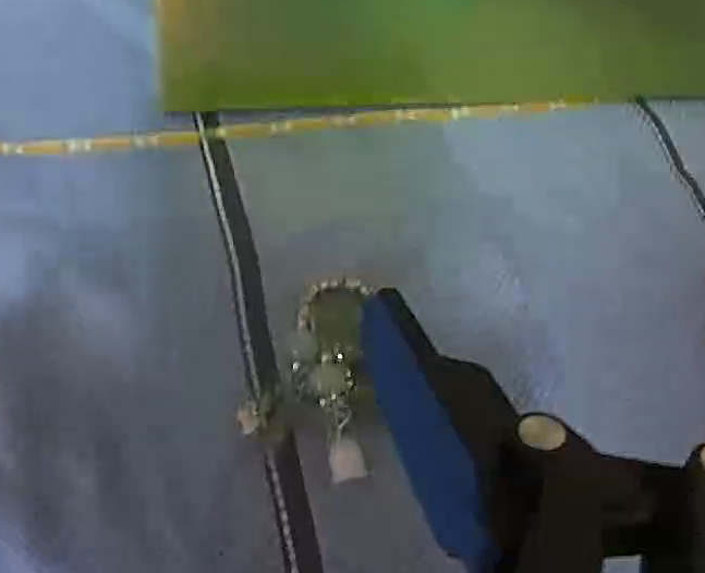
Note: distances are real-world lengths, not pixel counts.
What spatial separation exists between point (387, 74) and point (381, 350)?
11.4cm

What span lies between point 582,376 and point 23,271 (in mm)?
153

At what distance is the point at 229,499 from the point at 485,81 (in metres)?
0.150

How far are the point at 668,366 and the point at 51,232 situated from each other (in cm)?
18.2

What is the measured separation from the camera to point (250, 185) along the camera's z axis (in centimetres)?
18.9

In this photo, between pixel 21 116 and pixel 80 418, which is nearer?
pixel 80 418

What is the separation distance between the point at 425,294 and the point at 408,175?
0.132ft

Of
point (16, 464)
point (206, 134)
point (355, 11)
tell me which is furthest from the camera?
point (206, 134)

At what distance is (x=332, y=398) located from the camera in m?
0.157

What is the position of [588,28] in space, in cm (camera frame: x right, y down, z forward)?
(8.2, -7.8, 20.2)

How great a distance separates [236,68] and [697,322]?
16.6cm

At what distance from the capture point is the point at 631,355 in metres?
0.186

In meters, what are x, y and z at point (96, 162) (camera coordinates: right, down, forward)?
(-0.074, -0.035, 0.182)

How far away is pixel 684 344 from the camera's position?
0.628ft

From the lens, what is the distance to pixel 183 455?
148 mm

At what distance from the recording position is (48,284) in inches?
6.24

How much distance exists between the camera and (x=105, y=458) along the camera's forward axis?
14.2 cm

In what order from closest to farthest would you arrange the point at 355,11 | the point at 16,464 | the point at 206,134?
the point at 16,464 < the point at 355,11 < the point at 206,134

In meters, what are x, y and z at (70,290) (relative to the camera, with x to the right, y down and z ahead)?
(-0.071, 0.003, 0.160)

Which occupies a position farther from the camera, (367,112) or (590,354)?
(367,112)

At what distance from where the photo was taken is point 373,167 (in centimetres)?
20.2

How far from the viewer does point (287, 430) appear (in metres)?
0.157

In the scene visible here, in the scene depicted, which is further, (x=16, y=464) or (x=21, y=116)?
(x=21, y=116)
